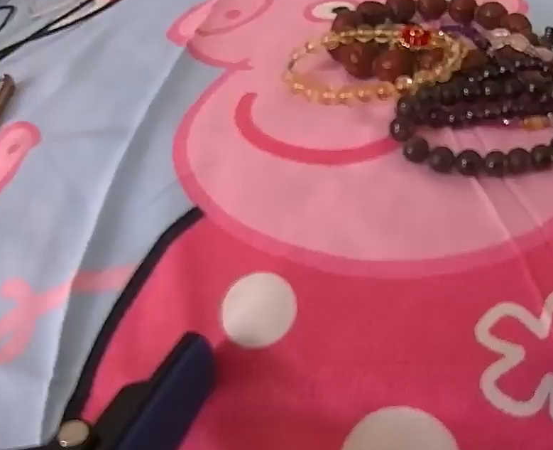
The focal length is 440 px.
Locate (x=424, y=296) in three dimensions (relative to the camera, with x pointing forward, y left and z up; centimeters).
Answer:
(11.4, -4.0, -2.0)

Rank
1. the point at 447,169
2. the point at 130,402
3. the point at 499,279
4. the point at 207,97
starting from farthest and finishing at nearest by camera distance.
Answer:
1. the point at 207,97
2. the point at 447,169
3. the point at 499,279
4. the point at 130,402

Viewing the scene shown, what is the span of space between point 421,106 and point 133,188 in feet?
0.370

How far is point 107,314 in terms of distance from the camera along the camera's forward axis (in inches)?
5.19

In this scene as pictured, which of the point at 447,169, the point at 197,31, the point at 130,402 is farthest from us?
the point at 197,31

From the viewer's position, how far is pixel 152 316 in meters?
0.129

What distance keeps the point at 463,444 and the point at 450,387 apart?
0.016 metres

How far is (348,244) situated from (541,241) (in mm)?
60

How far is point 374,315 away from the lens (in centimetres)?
11.5

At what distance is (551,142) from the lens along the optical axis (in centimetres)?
13.4

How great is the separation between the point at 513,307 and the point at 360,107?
0.098 meters

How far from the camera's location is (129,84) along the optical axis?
212 millimetres

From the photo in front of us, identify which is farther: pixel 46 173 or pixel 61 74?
pixel 61 74

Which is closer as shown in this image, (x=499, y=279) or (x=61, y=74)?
(x=499, y=279)

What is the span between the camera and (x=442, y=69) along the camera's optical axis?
6.07 inches

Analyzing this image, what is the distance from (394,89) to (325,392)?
0.120m

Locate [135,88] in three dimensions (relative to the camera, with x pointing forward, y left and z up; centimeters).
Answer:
(20.7, 7.4, 6.7)

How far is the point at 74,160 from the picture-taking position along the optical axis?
181 mm

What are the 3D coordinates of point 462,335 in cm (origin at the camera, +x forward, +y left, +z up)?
(10.5, -4.8, -3.0)

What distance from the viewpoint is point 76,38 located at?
27.6 cm

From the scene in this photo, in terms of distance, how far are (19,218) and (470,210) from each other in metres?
0.178

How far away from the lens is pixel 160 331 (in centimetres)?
12.5
